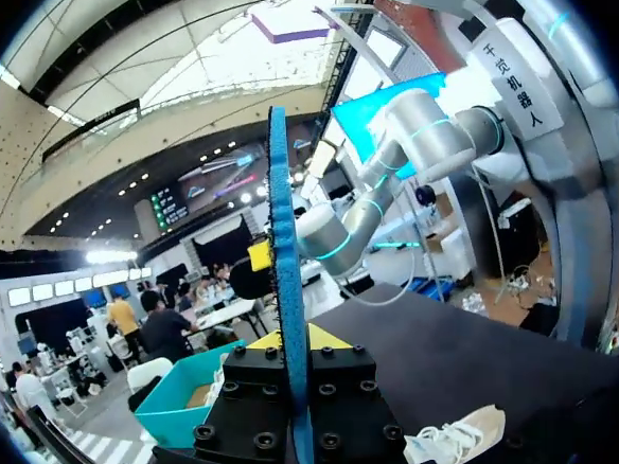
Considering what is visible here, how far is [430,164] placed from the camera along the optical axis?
357mm

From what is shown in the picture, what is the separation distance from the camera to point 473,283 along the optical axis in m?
1.707

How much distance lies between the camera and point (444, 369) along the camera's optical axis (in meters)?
0.351

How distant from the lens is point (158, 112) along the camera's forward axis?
13.577 feet

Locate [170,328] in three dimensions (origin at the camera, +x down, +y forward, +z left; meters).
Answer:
(0.788, 1.450, 1.135)

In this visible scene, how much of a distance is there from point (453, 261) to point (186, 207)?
6774 millimetres

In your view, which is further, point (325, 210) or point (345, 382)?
point (325, 210)

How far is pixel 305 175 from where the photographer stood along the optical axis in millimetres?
6563

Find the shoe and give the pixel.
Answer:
[456,441]

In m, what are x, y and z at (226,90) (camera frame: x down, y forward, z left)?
(-3.556, 4.503, 2.020)

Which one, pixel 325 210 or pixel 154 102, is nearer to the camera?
pixel 325 210

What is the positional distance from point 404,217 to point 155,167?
6.314m

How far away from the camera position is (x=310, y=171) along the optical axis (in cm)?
636.7

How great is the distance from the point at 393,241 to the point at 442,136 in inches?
186.12

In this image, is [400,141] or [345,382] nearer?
[345,382]

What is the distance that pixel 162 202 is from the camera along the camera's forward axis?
5.942 meters

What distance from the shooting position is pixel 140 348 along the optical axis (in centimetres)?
311.1

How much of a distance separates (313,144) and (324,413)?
6.797 metres
